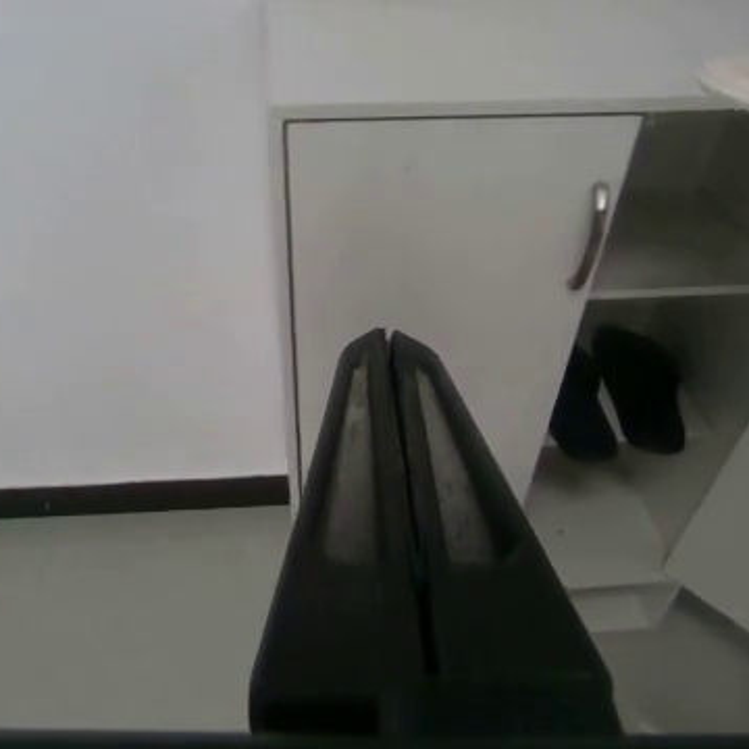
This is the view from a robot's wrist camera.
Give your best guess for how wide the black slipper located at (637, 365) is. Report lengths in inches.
3.4
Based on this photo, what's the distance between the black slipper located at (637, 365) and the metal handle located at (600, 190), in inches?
16.2
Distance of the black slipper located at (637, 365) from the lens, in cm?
81.9
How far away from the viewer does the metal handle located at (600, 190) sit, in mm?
468
